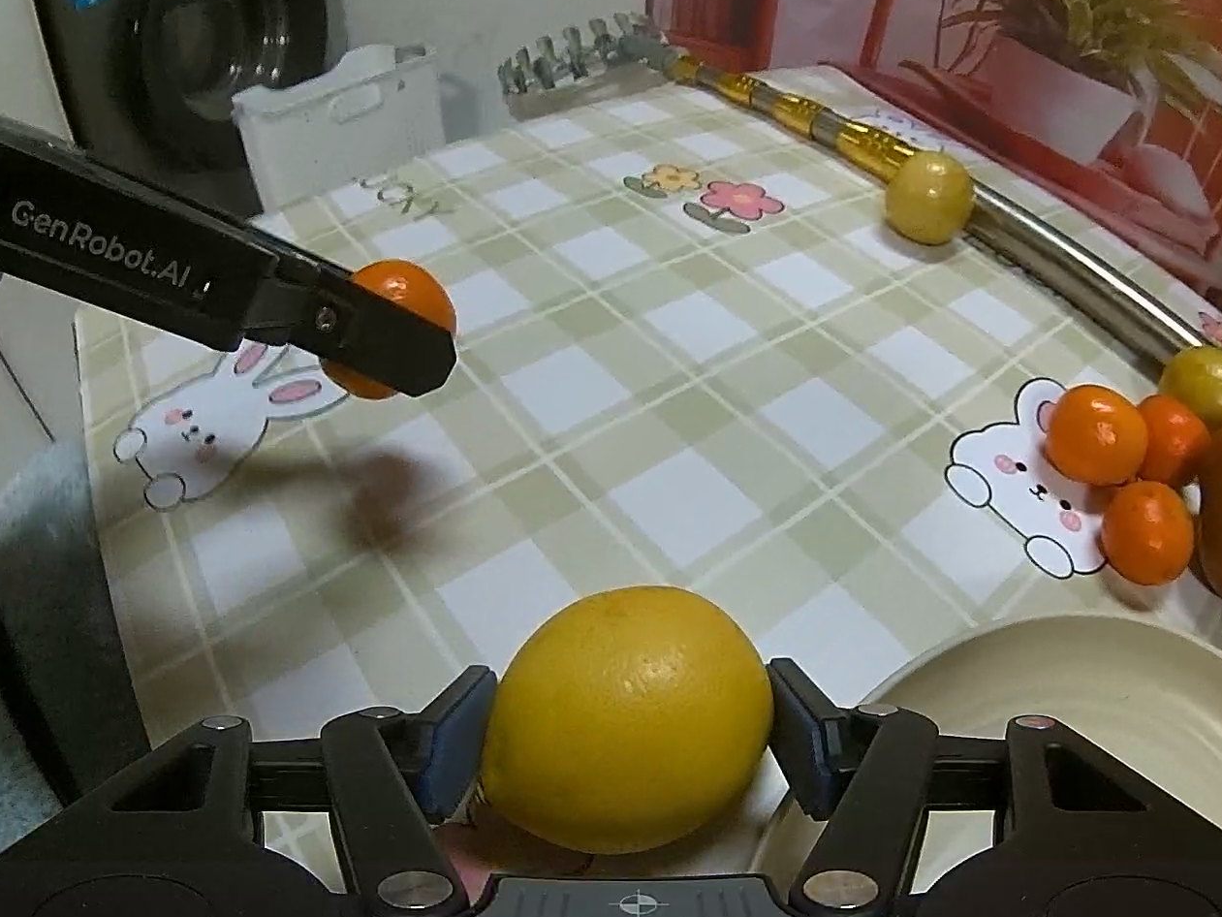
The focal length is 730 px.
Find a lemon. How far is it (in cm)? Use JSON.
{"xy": [627, 716], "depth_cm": 11.8}
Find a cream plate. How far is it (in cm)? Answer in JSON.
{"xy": [1098, 703], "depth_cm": 17.7}
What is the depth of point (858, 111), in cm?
48.3
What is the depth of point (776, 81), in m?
0.518
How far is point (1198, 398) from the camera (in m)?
0.237
